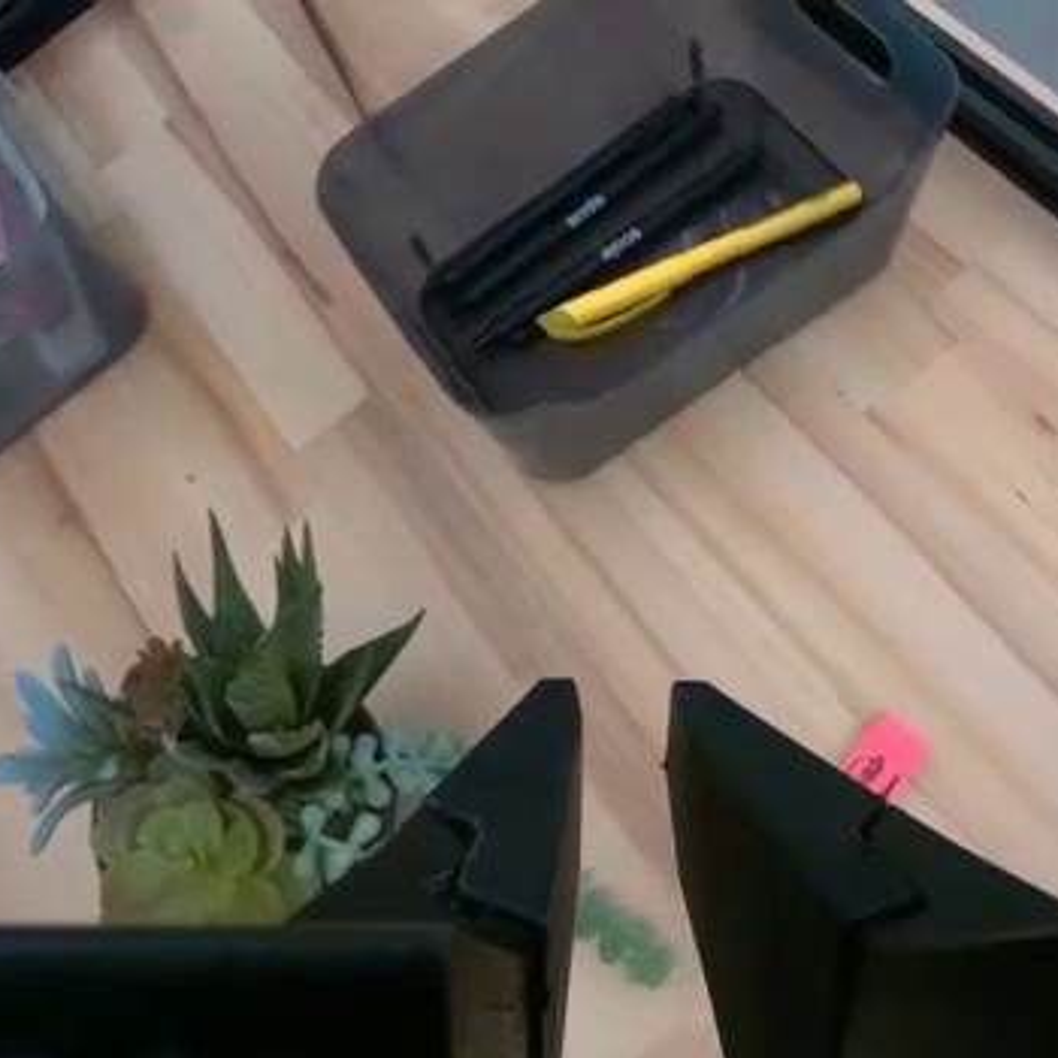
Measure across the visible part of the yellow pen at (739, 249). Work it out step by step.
Real size ≈ 13.7 cm
Edge pixels: (547, 334), (862, 196)
Size in the image = √((862 - 547)² + (334 - 196)²) = 344 px
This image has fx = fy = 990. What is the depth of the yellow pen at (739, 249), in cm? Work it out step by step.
Distance from the camera = focal length · real size / size in the image = 990 · 13.7 / 344 = 39.4 cm
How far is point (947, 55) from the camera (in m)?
0.370
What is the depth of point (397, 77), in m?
0.473
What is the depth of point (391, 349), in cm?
42.8
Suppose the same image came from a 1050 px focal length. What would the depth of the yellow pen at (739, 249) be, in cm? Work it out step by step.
Distance from the camera = focal length · real size / size in the image = 1050 · 13.7 / 344 = 41.8 cm
